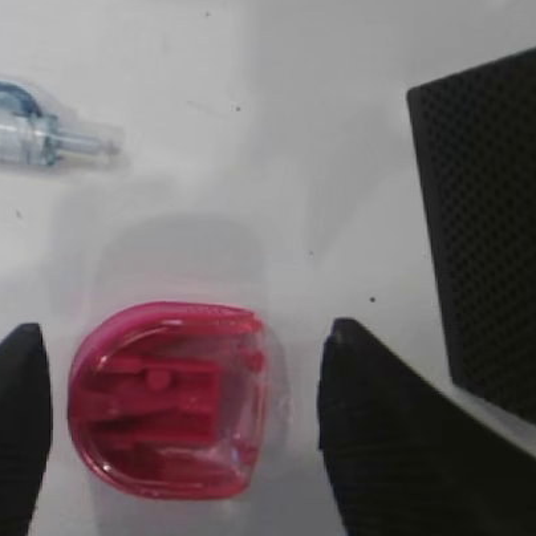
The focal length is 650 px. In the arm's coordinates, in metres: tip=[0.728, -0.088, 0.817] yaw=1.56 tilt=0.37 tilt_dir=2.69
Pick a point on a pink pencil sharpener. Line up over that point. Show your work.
Pink pencil sharpener: pixel (167, 398)
Going straight down, the gripper lands at: (175, 326)
Gap right in the image ≈ -0.002 m
Gap up in the image ≈ -0.014 m
Image right, in the arm's axes = (cos(yaw), sin(yaw)) = (cos(1.56), sin(1.56)) = (0.011, 1.000)
Image up, in the arm's axes = (-sin(yaw), cos(yaw)) = (-1.000, 0.011)
Move = gap right × image right + gap up × image up = -0.002 × (0.011, 1.000) + (-0.014) × (-1.000, 0.011) = (0.014, -0.002) m
Goal = tip + move = (0.728, -0.088) + (0.014, -0.002) = (0.742, -0.090) m
Length of the move = √(0.014² + (-0.002)²) = 0.014 m
Lined up to begin with (within 0.02 m)? 0.014 < 0.02, so yes
